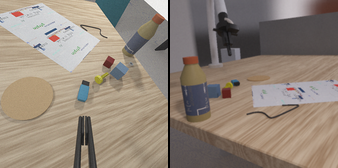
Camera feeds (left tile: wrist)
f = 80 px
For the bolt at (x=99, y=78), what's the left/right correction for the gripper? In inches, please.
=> 1.6 to the right
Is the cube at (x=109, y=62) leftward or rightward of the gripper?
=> right
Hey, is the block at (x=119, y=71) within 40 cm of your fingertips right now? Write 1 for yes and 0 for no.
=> 1
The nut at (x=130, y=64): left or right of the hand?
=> right
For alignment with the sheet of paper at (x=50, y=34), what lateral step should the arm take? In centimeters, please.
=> 11.5 to the left
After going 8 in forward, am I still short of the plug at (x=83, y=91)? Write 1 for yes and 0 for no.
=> 0
